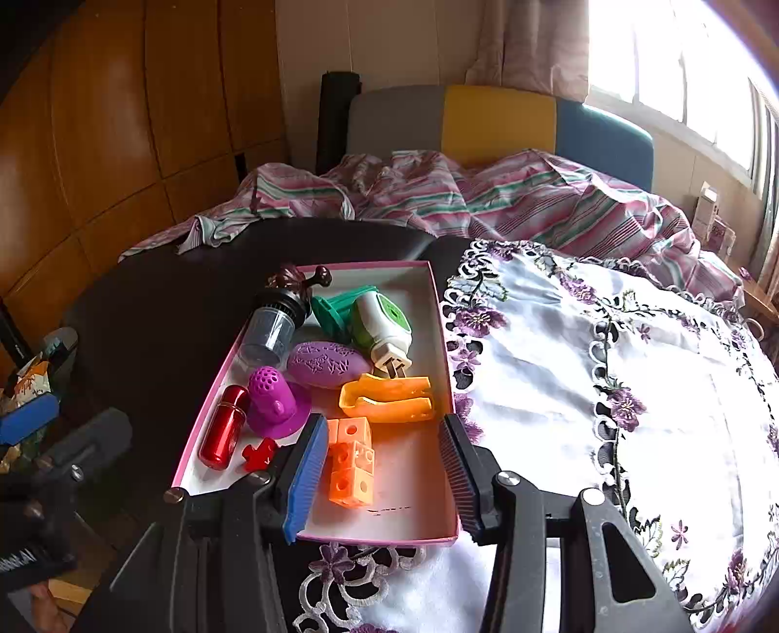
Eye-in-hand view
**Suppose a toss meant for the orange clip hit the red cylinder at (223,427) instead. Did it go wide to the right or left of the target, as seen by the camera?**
Left

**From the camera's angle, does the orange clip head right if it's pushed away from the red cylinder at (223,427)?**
Yes

